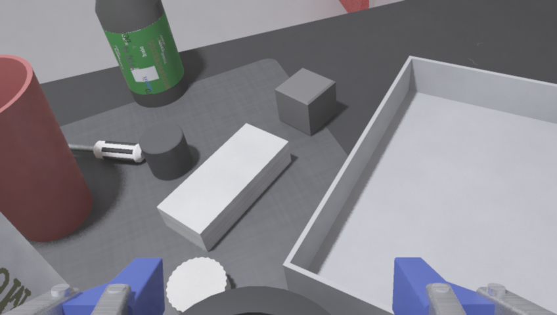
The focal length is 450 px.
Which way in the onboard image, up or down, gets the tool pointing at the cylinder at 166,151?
up
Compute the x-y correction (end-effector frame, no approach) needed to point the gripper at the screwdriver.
left: 127 mm and up: 13 mm
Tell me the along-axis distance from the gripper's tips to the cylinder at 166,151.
171 mm
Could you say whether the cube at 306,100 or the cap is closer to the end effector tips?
the cap
